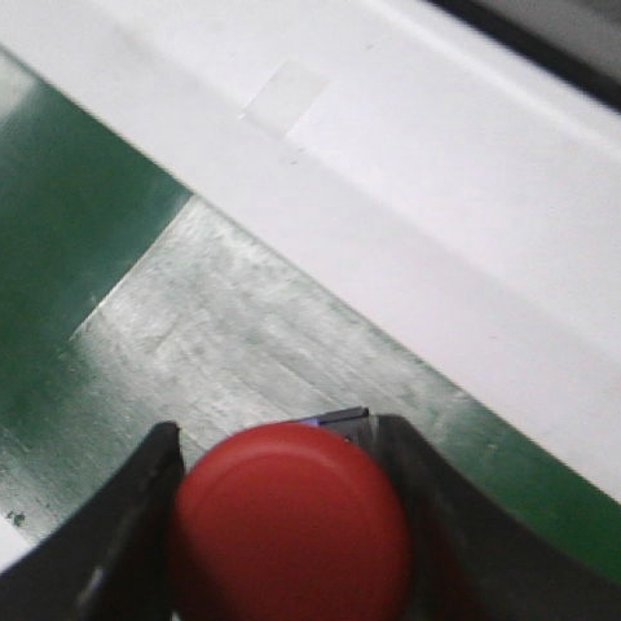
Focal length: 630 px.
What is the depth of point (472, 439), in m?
0.230
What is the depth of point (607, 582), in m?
0.065
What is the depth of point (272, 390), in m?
0.244
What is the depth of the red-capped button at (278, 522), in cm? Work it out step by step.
True span ~ 3.5 cm
Edges: (171, 522), (405, 522)
Apparent span = 405 - 171 = 234 px
Depth = focal length * true span / apparent span = 630 * 3.5 / 234 = 9.4 cm
